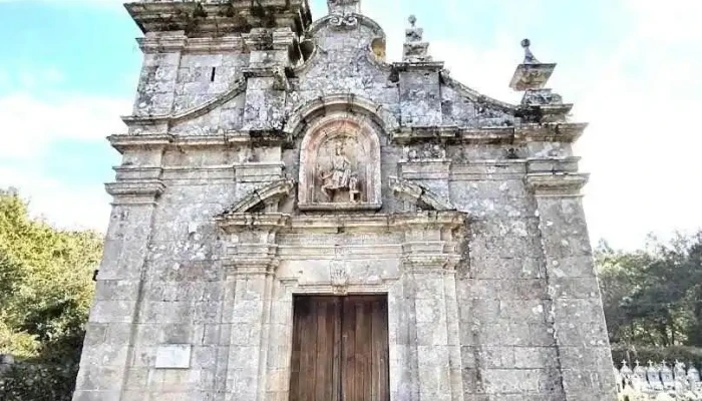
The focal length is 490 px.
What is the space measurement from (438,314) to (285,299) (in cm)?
190

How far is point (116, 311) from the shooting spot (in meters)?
6.19

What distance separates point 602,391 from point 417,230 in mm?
2726

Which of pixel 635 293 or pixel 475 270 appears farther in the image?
pixel 635 293

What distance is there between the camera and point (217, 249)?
6496mm

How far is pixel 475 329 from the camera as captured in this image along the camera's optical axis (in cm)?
591

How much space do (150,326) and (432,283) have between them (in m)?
3.56

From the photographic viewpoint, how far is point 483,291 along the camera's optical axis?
608cm

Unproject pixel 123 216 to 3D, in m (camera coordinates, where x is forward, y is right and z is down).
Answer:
(6.77, -3.13, 0.21)

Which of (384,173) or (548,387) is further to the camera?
(384,173)

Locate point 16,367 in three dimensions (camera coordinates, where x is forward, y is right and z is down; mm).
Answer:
(9078, -6184, 3087)

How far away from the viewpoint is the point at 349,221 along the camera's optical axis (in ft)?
20.9

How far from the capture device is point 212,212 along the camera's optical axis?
6746mm

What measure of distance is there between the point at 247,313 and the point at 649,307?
26762 mm

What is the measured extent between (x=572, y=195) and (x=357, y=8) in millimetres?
4673

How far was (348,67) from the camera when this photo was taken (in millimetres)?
7645

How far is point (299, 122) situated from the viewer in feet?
23.5

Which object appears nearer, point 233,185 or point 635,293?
point 233,185

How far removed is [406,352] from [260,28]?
233 inches

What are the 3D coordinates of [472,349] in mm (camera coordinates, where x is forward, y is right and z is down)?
(5824, 1445, 1767)

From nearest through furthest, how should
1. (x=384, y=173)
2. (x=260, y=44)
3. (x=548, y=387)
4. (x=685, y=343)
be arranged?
(x=548, y=387) → (x=384, y=173) → (x=260, y=44) → (x=685, y=343)

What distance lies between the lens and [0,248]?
653 inches

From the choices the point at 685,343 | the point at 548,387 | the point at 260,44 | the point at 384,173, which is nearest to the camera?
the point at 548,387
